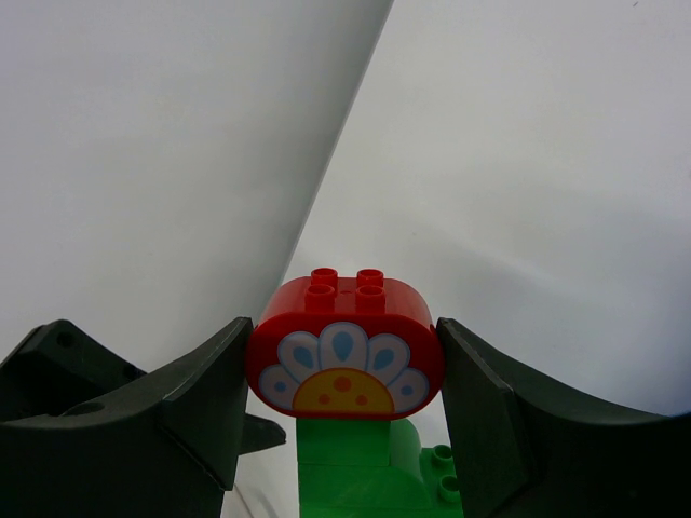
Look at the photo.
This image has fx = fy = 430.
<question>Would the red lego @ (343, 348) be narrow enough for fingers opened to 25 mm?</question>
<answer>No</answer>
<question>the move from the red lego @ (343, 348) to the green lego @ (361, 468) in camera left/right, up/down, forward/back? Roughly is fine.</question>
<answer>Right by 5 mm / down by 45 mm / forward by 18 mm</answer>
